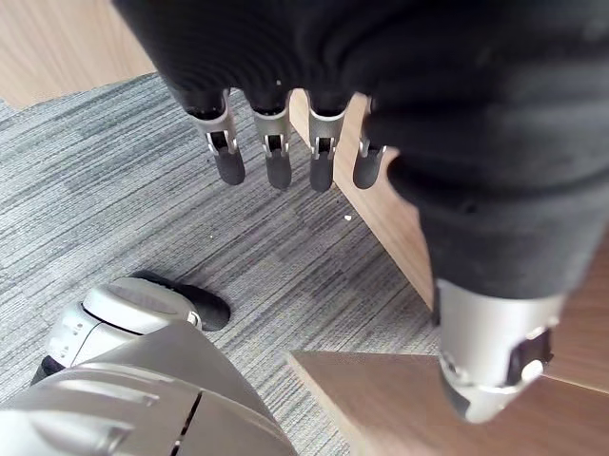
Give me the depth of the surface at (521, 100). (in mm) 40 mm
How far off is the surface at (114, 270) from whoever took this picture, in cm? 52.4 cm
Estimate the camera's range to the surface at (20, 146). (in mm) 514 mm
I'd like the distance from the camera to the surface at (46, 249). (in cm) 50.2 cm
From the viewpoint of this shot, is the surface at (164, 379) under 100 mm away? no
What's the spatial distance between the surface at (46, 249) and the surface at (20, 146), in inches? 7.6 in
